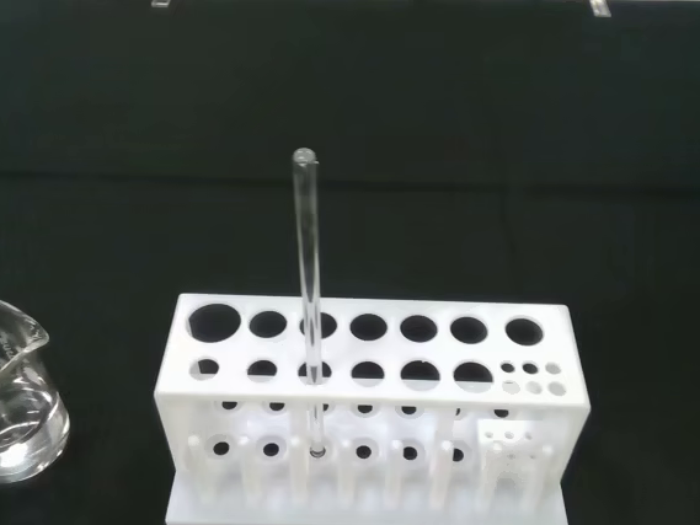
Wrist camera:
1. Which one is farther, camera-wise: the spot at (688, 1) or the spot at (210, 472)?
spot at (688, 1)
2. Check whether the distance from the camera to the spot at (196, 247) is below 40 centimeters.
No.
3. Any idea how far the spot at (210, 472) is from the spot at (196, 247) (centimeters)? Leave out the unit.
21.6
